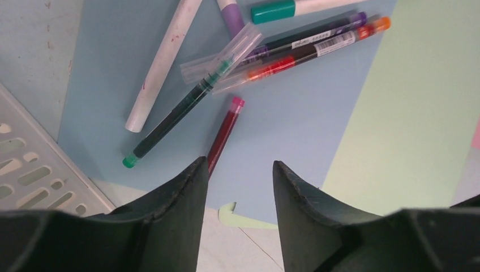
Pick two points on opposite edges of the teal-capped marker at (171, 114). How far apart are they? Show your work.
Physical size ≈ 14.0 cm
Opposite edges: (123, 163), (257, 29)
Size in the image = sqrt((257 - 123)^2 + (163 - 29)^2) = 190 px
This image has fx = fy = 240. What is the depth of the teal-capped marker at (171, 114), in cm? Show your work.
Depth = focal length * physical size / size in the image = 240 * 14.0 / 190 = 17.7 cm
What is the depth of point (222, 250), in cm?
22.2
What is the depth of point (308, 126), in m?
0.201
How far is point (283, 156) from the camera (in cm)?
20.5
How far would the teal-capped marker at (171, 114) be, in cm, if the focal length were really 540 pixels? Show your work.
Depth = focal length * physical size / size in the image = 540 * 14.0 / 190 = 39.8 cm
